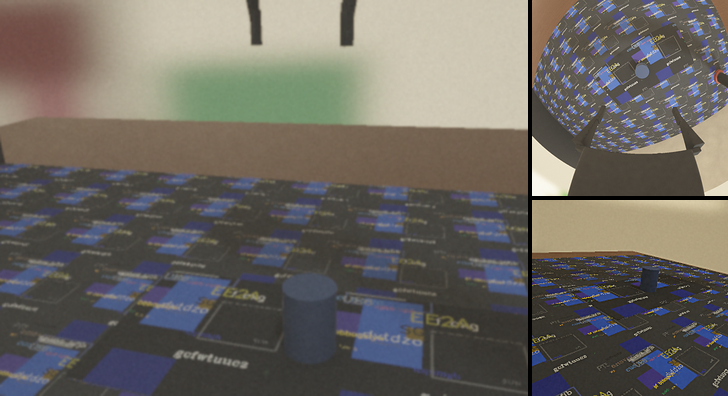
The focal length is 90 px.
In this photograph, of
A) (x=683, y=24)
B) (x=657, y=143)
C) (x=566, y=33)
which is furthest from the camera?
(x=657, y=143)

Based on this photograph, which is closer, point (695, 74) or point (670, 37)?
point (670, 37)

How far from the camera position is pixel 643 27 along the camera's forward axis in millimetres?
295

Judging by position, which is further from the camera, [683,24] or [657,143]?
[657,143]

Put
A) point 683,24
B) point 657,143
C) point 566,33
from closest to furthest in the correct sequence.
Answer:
point 683,24, point 566,33, point 657,143

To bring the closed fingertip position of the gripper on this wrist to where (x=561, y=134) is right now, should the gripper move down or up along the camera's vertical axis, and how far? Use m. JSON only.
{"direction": "down", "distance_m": 0.347}

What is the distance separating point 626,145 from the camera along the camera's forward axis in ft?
2.415

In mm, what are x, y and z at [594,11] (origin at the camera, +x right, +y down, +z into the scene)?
(-183, -408, 260)

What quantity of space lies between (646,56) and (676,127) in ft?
1.739

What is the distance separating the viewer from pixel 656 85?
0.428m

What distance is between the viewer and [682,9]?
8.28 inches

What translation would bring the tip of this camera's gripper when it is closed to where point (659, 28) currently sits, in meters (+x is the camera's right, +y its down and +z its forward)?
(0.106, -0.318, 0.152)

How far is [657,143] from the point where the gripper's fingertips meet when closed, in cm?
69.5

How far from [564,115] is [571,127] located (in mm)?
164

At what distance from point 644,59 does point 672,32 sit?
0.186 m

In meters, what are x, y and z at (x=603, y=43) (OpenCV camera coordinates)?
(-0.128, -0.247, 0.348)

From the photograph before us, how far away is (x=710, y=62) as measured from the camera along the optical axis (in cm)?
31.8

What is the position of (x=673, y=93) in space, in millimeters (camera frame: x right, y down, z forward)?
(232, -25, 438)

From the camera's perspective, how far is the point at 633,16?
0.896ft

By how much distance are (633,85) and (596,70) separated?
201mm

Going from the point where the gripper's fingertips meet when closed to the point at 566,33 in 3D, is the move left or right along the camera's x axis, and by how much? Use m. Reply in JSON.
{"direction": "left", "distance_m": 0.373}

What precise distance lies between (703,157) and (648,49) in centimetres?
70.5

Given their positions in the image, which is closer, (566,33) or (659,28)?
(659,28)

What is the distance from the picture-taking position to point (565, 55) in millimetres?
378

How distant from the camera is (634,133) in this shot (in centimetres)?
62.6

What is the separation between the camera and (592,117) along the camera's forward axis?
1.921 ft

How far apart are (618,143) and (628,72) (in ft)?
2.055
